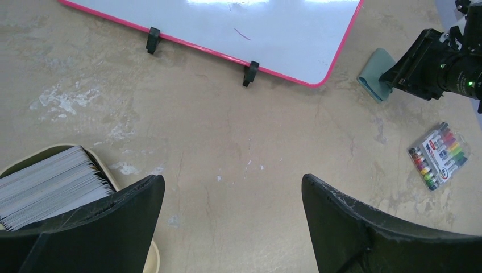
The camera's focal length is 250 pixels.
Prompt: In which lateral direction, left or right, does the whiteboard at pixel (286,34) sit relative to the gripper?
Response: right

Prompt: Which direction and how far sideways to align the fingertips with the beige tray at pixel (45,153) in cm? Roughly is fine.
Response: 20cm left

Prompt: how much further forward from the jaw tips to the whiteboard
In cm, please. Roughly is fine.
Response: 28cm

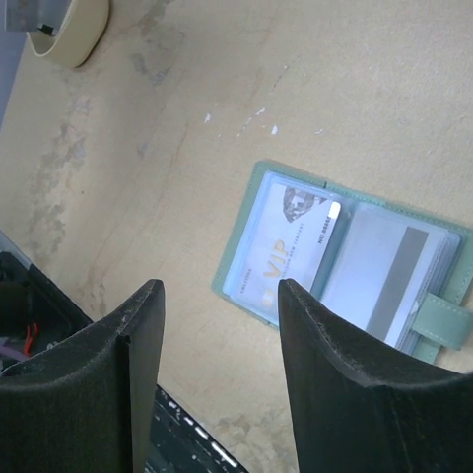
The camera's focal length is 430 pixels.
Prompt: In which lateral direction, left or right, does the card holder at pixel (441,322) sit relative to the gripper?
Response: right

Prompt: Which direction and how far sideways to align the fingertips with the whitish credit card at pixel (299,214) in cm? Roughly is fine.
Response: 5cm right

Prompt: how much further forward from the jaw tips to the card holder at pixel (441,322)
In cm, please. Roughly is fine.
Response: 2cm

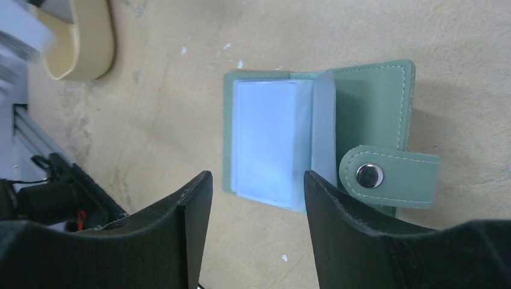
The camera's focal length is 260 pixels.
Prompt: In which lateral direction, left or right, does the beige tray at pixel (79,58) sit relative to the gripper?
Response: left

Prompt: how much further forward from the jaw tips to the beige tray
In cm, please. Roughly is fine.
Response: 17cm

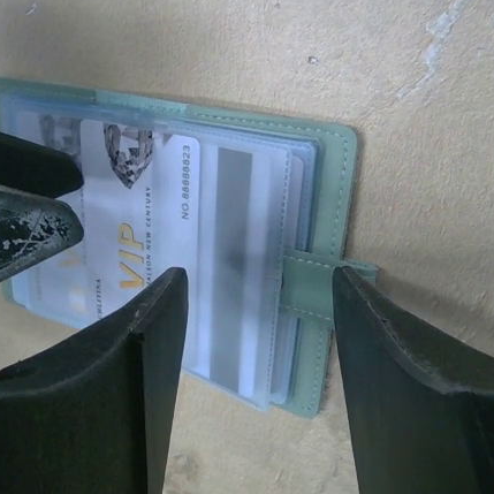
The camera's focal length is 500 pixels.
Prompt: In which lateral direction, left or right, does the whitish credit card at pixel (138,165) sit relative to the gripper?
Response: left

Prompt: how much further forward from the jaw tips to the card holder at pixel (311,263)
In cm, please. Roughly is fine.
Response: 1cm

